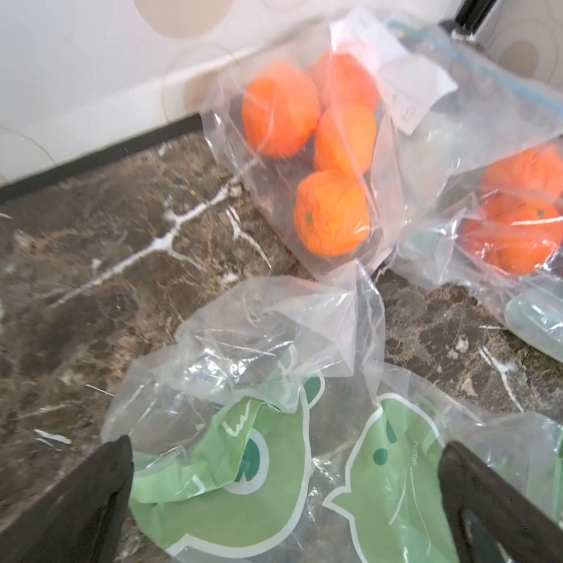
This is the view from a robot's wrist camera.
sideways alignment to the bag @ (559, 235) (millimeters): right 237
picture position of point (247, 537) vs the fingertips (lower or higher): lower
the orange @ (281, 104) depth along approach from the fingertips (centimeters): 23.7
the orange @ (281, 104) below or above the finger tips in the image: above
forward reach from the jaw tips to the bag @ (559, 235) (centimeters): 19.4
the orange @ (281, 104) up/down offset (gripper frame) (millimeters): up 92
